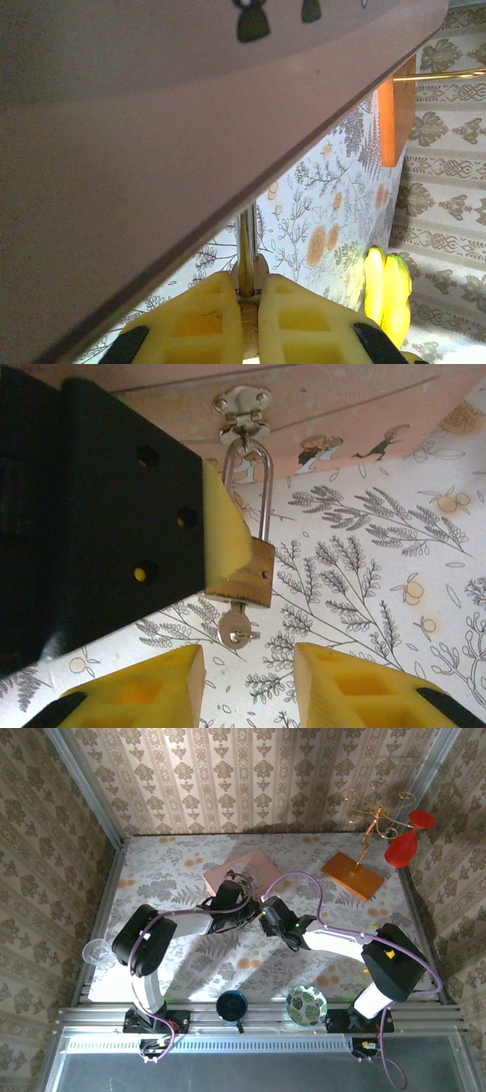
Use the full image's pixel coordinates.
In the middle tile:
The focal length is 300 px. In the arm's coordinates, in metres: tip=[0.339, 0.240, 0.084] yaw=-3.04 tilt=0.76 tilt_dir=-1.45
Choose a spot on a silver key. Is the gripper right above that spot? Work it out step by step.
Silver key: at (236, 627)
Where the gripper would land: (250, 653)
Error right in the picture ~ -0.004 m
Error up in the picture ~ 0.010 m
Picture right, in the arm's axes = (cos(yaw), sin(yaw)) = (cos(-3.04), sin(-3.04)) = (-0.995, -0.101)
Picture up, in the arm's axes = (-sin(yaw), cos(yaw)) = (0.101, -0.995)
Move = error right * picture right + error up * picture up = -0.004 * (-0.995, -0.101) + 0.010 * (0.101, -0.995) = (0.005, -0.010) m
Target = tip + move = (0.339, 0.240) + (0.005, -0.010) = (0.344, 0.230) m
Distance to move = sqrt(0.005**2 + (-0.010)**2) = 0.011 m
Lined up (within 0.02 m)? 0.011 < 0.02, so yes
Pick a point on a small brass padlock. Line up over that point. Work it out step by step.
Small brass padlock: at (249, 576)
Where the gripper would land: (250, 653)
Error right in the picture ~ 0.001 m
Error up in the picture ~ 0.029 m
Picture right, in the arm's axes = (cos(yaw), sin(yaw)) = (cos(-3.04), sin(-3.04)) = (-0.995, -0.101)
Picture up, in the arm's axes = (-sin(yaw), cos(yaw)) = (0.101, -0.995)
Move = error right * picture right + error up * picture up = 0.001 * (-0.995, -0.101) + 0.029 * (0.101, -0.995) = (0.002, -0.029) m
Target = tip + move = (0.339, 0.240) + (0.002, -0.029) = (0.341, 0.211) m
Distance to move = sqrt(0.002**2 + (-0.029)**2) = 0.029 m
Lined up before the move (within 0.02 m)? 0.029 >= 0.02, so no
